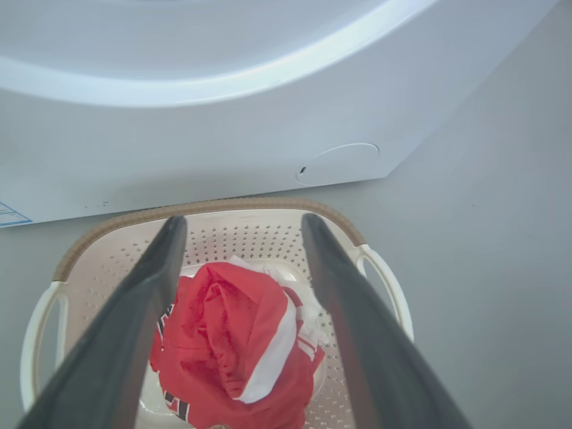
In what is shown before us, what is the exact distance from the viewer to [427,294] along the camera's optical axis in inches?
18.39

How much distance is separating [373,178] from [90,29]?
1.358 feet

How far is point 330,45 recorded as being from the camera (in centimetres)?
24.0

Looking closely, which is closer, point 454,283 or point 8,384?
point 8,384

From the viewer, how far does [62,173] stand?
11.10 inches

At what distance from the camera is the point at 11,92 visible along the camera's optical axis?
0.603ft

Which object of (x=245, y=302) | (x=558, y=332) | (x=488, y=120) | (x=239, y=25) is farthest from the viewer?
(x=488, y=120)

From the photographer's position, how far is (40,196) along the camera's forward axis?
1.020 ft

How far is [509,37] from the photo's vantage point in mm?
263

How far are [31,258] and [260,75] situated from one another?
1.336 feet

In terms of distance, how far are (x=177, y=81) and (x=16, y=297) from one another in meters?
0.376

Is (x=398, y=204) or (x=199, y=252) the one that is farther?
(x=398, y=204)

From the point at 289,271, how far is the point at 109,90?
1.007ft

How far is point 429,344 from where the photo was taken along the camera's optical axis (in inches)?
17.16

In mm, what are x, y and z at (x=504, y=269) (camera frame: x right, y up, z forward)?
(350, -88, 509)

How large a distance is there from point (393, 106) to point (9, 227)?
539 mm

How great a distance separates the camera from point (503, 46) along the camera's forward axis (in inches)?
10.68

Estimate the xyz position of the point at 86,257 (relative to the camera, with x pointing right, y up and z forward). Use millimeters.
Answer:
(-194, -43, 263)

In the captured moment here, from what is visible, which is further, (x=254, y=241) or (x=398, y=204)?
(x=398, y=204)

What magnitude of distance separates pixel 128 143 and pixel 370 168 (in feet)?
1.081

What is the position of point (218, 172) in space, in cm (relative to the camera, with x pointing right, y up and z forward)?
(-8.3, 5.2, 35.5)

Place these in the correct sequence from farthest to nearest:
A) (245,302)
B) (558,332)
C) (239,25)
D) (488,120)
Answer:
(488,120), (558,332), (245,302), (239,25)

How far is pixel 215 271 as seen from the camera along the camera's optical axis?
313mm
